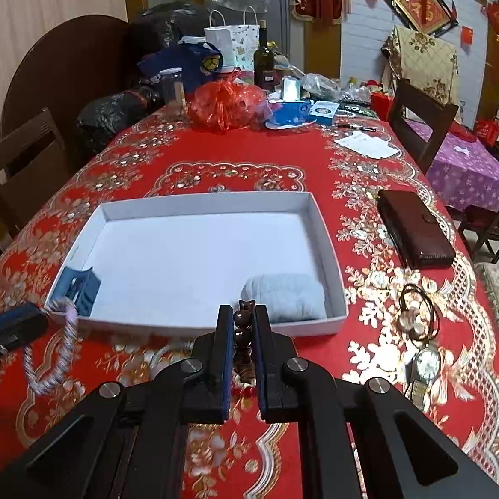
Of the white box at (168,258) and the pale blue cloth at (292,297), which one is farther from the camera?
white box
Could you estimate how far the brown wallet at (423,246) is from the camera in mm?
300
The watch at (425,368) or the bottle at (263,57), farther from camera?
bottle
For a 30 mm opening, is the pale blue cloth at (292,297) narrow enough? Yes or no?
No.
